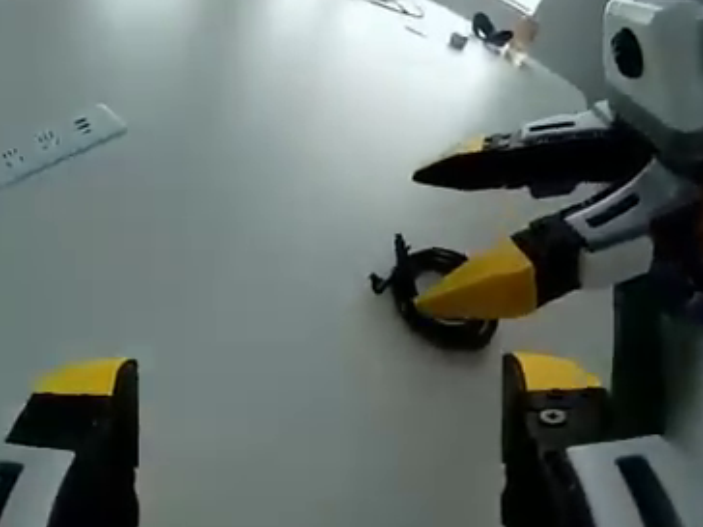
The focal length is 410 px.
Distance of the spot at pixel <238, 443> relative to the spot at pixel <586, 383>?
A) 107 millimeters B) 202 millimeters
B
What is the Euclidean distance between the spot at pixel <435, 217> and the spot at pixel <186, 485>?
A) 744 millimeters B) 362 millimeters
B
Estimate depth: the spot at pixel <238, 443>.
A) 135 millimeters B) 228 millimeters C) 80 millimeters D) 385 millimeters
B
